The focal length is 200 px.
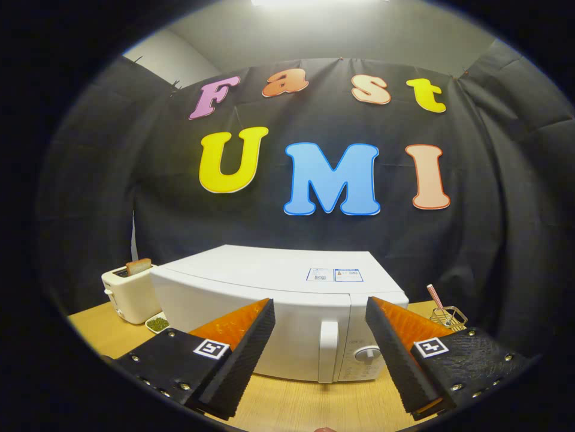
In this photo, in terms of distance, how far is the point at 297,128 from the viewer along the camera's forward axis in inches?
27.39

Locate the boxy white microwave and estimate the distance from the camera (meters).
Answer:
(270, 288), 0.231 meters

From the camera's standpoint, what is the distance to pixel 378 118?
2.097 ft

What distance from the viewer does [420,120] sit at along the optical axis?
0.603 m

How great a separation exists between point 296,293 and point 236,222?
53.5 centimetres

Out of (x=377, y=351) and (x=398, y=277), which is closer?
(x=377, y=351)

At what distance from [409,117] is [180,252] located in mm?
1176

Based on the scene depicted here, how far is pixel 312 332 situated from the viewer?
0.195 metres

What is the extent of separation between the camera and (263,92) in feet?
2.486

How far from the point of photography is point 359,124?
0.652m

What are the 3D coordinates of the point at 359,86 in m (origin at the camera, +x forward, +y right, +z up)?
(0.668, 0.290, 0.693)

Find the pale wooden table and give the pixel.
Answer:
[300,408]

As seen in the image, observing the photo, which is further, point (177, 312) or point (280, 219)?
point (280, 219)

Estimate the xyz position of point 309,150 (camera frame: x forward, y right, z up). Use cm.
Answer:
(67.2, 7.3, 27.3)

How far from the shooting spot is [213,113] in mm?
788

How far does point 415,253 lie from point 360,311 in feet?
1.742

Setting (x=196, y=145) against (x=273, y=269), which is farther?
(x=196, y=145)

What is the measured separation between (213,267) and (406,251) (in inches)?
23.64

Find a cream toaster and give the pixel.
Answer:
[129, 294]

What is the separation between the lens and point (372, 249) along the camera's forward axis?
60.6 cm
